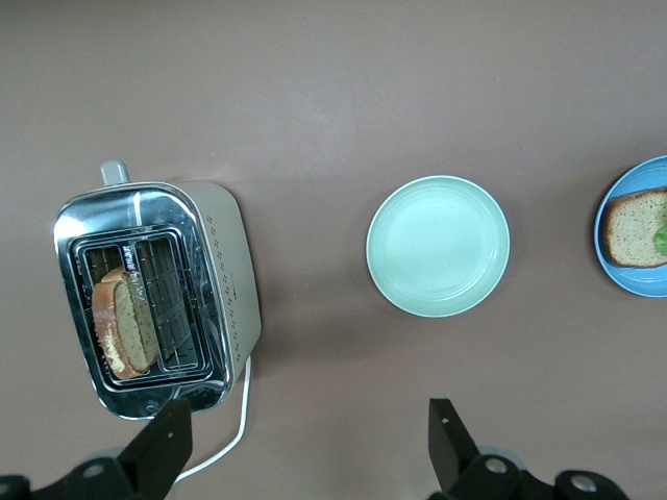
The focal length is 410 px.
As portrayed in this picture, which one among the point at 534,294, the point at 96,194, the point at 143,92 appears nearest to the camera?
the point at 96,194

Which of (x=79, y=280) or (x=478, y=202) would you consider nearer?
(x=79, y=280)

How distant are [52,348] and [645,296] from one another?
0.88m

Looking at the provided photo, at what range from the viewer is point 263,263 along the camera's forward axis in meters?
0.58

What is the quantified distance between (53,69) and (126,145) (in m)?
0.13

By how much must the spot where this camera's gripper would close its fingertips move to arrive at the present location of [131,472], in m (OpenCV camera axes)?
(-0.047, -0.002, -0.053)

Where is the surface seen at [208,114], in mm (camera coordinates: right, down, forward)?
(-175, -192, 550)

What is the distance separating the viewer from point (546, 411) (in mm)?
623

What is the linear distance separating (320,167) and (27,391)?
0.57 meters

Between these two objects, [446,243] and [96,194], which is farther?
[446,243]

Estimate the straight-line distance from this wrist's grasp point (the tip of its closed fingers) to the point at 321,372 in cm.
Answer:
46.5

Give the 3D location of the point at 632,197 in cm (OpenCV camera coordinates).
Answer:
(40.4, -7.8, 54.7)

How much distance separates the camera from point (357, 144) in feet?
1.82

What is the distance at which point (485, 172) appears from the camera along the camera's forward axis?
56.1cm

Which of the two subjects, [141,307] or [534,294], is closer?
[141,307]

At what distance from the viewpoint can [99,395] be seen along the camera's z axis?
16.81 inches

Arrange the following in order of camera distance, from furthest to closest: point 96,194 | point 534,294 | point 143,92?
point 534,294 → point 143,92 → point 96,194

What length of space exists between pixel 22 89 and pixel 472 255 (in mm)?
662

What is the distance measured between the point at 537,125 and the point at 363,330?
0.38 metres

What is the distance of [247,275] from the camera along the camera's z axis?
0.54 m

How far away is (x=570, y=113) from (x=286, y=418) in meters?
0.60

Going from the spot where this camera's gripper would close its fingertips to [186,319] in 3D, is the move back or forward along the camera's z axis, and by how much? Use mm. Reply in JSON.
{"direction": "forward", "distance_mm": 267}

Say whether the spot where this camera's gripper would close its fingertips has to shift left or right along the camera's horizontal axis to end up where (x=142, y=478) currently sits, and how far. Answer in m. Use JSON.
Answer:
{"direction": "left", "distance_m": 0.045}

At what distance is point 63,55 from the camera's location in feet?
1.76

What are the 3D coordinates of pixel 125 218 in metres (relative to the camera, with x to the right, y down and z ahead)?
(-0.206, -0.035, 0.392)

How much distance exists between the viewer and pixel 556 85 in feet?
1.77

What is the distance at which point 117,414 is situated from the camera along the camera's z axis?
16.94 inches
